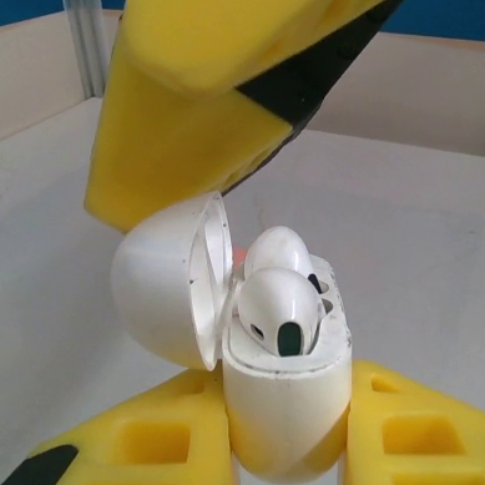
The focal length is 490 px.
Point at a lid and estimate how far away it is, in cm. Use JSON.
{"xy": [172, 262], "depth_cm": 7.0}
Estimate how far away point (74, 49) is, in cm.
78.5
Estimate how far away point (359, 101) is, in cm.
69.0
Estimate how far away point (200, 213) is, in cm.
8.0
